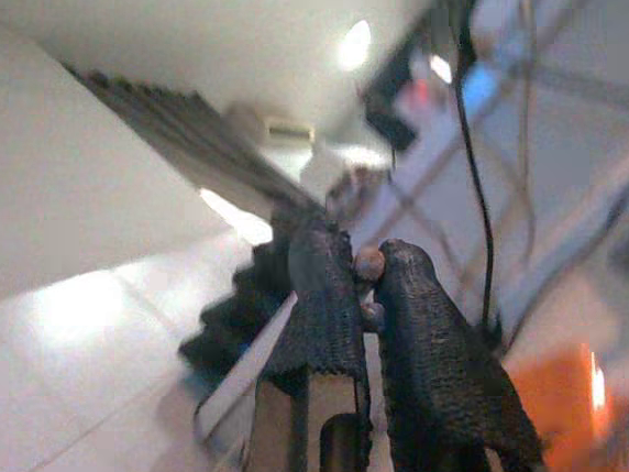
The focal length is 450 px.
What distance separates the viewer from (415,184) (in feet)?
1.855

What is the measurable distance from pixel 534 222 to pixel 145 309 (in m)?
0.759

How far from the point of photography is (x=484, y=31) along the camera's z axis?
19.49 inches

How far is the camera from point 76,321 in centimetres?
82.7

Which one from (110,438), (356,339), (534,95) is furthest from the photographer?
(110,438)

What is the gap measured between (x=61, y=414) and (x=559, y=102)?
0.818 m

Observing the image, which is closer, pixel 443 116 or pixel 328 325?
pixel 328 325

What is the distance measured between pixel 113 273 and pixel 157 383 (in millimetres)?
279

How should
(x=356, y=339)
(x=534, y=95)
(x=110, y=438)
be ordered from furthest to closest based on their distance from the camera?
(x=110, y=438) > (x=534, y=95) > (x=356, y=339)

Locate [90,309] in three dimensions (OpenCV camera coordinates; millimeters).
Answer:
(-430, 142, 865)

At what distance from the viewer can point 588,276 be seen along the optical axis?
0.451m

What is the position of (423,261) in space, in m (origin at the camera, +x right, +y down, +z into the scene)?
(0.023, 0.005, 0.091)

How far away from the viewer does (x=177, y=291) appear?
103.0 centimetres

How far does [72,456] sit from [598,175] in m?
0.802

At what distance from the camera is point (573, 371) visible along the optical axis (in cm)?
25.1

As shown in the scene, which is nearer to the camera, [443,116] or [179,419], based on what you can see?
[443,116]

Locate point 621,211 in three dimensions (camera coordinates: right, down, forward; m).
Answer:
(0.347, -0.027, 0.488)

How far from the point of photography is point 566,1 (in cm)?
48.2

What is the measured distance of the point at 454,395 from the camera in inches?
2.32

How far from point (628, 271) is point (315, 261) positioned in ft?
1.388

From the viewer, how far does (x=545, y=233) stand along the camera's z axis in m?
0.535

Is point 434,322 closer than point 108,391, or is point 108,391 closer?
point 434,322

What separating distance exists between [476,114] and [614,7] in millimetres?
179
